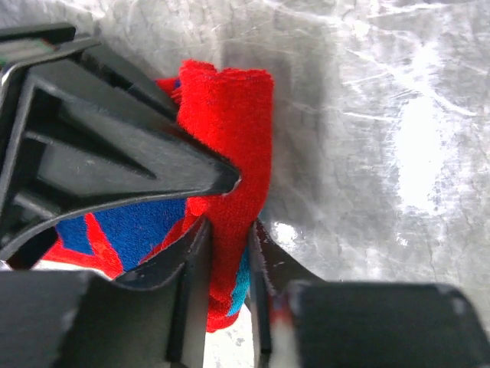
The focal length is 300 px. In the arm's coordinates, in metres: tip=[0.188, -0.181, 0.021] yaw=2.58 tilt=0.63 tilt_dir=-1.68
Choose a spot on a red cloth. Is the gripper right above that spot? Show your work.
Red cloth: pixel (225, 110)
Going straight down, the gripper lands at: (232, 221)
Gap right in the image: about 0.001 m
Gap up in the image: about 0.054 m
Image right, in the arm's axes = (cos(yaw), sin(yaw)) = (cos(2.58), sin(2.58)) = (-0.846, 0.533)
Image up, in the arm's axes = (-sin(yaw), cos(yaw)) = (-0.533, -0.846)
Move = gap right * image right + gap up * image up = 0.001 * (-0.846, 0.533) + 0.054 * (-0.533, -0.846) = (-0.030, -0.045) m
Goal = tip + move = (0.188, -0.181) + (-0.030, -0.045) = (0.158, -0.226) m
Distance to move = sqrt((-0.030)^2 + (-0.045)^2) = 0.054 m
Lined up (within 0.02 m)? 0.054 >= 0.02, so no
